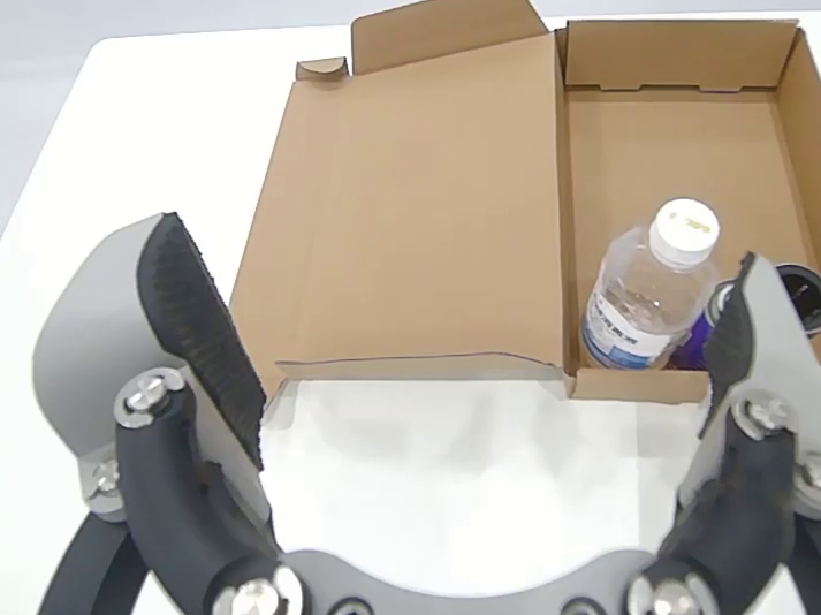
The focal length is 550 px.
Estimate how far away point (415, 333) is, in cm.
39.1
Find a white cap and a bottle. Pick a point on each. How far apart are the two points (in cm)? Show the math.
White cap: pixel (686, 226), depth: about 26.3 cm
Bottle: pixel (655, 281), depth: about 28.8 cm
Offset across the image: about 2.9 cm
Depth offset = 28.8 - 26.3 = 2.5 cm
Straight-line distance = sqrt(offset across the image^2 + depth offset^2) = sqrt(2.9^2 + 2.5^2) = 3.8 cm
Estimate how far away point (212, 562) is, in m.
0.068
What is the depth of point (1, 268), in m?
0.493
